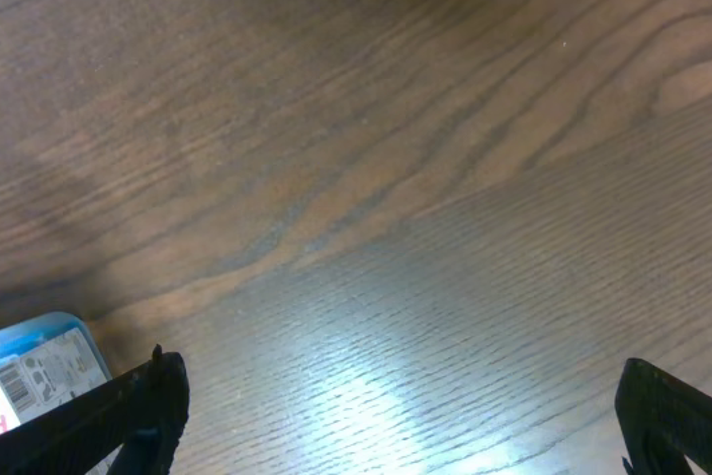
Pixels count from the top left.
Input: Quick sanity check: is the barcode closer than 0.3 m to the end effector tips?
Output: Yes.
